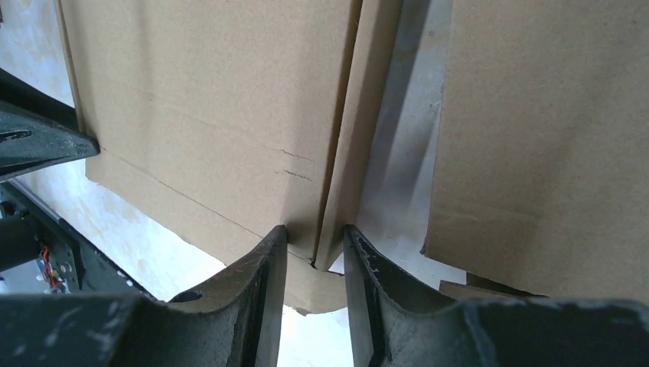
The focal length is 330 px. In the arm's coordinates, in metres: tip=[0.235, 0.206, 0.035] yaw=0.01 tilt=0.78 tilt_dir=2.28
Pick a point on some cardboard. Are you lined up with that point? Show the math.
Cardboard: pixel (539, 210)
Where the gripper would land if lowered vertically: (315, 231)
Gap right in the image ≈ 0.081 m
Gap up in the image ≈ 0.031 m
Image right, in the arm's axes = (cos(yaw), sin(yaw)) = (cos(0.01), sin(0.01)) = (1.000, 0.010)
Image up, in the arm's axes = (-sin(yaw), cos(yaw)) = (-0.010, 1.000)
Move = gap right * image right + gap up * image up = 0.081 * (1.000, 0.010) + 0.031 * (-0.010, 1.000) = (0.081, 0.032) m
Target = tip + move = (0.235, 0.206) + (0.081, 0.032) = (0.316, 0.238) m
Length of the move = sqrt(0.081^2 + 0.032^2) = 0.087 m
Lined up (within 0.02 m)? 0.087 >= 0.02, so no
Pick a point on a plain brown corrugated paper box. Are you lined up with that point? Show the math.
Plain brown corrugated paper box: pixel (217, 82)
Where the gripper would land if lowered vertically: (315, 231)
Gap right in the image ≈ -0.046 m
Gap up in the image ≈ 0.064 m
Image right, in the arm's axes = (cos(yaw), sin(yaw)) = (cos(0.01), sin(0.01)) = (1.000, 0.010)
Image up, in the arm's axes = (-sin(yaw), cos(yaw)) = (-0.010, 1.000)
Move = gap right * image right + gap up * image up = -0.046 * (1.000, 0.010) + 0.064 * (-0.010, 1.000) = (-0.047, 0.064) m
Target = tip + move = (0.235, 0.206) + (-0.047, 0.064) = (0.188, 0.270) m
Length of the move = sqrt((-0.047)^2 + 0.064^2) = 0.079 m
Lined up (within 0.02 m)? 0.079 >= 0.02, so no
